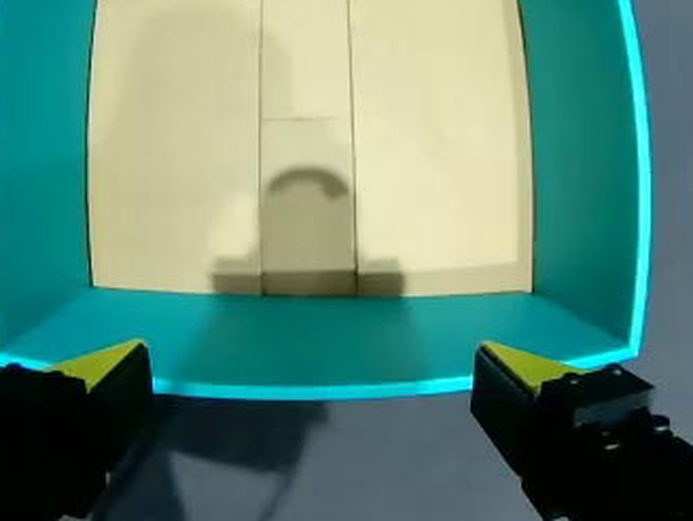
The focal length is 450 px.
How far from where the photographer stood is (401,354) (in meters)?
0.238

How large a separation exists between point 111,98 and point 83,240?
11.5cm

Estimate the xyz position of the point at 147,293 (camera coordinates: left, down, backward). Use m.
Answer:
(0.150, 0.029, -0.318)

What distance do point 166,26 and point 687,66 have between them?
0.495 m

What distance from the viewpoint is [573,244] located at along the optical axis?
0.922ft

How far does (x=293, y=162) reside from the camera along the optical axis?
12.46 inches

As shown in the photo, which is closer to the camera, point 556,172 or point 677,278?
point 556,172

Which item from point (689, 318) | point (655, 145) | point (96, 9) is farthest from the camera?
point (689, 318)

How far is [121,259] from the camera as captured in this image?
1.054ft

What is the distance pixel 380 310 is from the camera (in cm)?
30.6

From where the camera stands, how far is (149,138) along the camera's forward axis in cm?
30.7

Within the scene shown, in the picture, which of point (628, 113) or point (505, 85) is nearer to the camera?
point (628, 113)

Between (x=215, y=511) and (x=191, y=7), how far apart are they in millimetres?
444

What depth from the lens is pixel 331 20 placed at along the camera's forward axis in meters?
0.300

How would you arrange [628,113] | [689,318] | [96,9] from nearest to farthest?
[628,113] → [96,9] → [689,318]

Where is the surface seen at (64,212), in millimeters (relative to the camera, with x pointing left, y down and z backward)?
(205, -28, -280)

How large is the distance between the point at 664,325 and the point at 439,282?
259mm

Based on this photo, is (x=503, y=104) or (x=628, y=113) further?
(x=503, y=104)

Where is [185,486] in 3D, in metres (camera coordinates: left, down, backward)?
(0.145, 0.217, -0.363)

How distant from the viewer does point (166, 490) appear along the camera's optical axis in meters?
0.364

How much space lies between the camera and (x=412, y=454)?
0.370 meters

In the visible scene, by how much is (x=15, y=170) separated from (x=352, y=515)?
15.53 inches

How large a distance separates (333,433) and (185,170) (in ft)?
0.796
